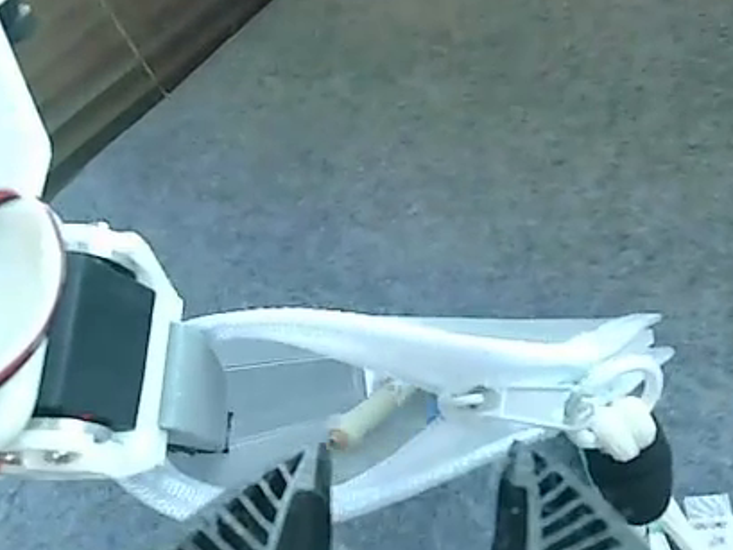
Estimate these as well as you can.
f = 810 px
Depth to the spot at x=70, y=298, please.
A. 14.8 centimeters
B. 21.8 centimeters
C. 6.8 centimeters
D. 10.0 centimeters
A.

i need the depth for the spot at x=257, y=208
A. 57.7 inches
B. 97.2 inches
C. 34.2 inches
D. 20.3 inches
D.

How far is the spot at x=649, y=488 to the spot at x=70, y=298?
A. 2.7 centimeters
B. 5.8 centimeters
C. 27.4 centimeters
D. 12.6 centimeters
D.

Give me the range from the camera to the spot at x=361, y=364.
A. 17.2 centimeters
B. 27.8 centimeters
A.

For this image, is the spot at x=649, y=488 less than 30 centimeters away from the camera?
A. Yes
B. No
A.

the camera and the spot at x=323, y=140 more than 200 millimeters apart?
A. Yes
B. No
A.

